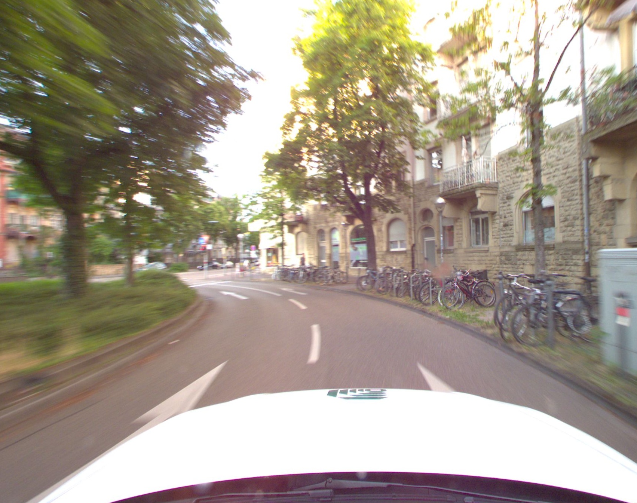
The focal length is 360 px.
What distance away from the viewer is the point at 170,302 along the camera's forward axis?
9869 millimetres

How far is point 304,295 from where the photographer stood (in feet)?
52.1

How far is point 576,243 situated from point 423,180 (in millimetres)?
10059

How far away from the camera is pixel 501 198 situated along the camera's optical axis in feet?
47.2

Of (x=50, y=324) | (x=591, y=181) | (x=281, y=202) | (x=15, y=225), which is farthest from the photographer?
(x=15, y=225)

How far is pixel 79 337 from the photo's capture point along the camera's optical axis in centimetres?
663

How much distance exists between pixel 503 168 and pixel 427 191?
217 inches

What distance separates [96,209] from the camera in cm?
1367

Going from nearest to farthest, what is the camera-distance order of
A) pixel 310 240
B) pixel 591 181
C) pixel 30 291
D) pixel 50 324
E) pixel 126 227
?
pixel 50 324
pixel 591 181
pixel 30 291
pixel 126 227
pixel 310 240

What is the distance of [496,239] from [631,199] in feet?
20.5

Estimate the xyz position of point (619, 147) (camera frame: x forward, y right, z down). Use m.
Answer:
(9.00, 8.08, -2.77)

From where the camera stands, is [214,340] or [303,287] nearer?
[214,340]

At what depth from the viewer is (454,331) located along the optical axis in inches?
284

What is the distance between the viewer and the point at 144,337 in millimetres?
7147

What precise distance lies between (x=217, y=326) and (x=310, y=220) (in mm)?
21673

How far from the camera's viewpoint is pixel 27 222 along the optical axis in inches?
1899

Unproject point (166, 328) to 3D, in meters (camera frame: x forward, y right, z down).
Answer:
(8.13, -3.22, 1.63)

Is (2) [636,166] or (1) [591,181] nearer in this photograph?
(2) [636,166]

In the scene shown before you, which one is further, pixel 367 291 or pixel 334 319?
pixel 367 291

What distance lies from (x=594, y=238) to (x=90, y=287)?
573 inches

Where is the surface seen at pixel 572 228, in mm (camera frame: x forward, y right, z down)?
(10936, 8170, -734)

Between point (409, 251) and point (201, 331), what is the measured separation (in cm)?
1481

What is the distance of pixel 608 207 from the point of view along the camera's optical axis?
9.65 m
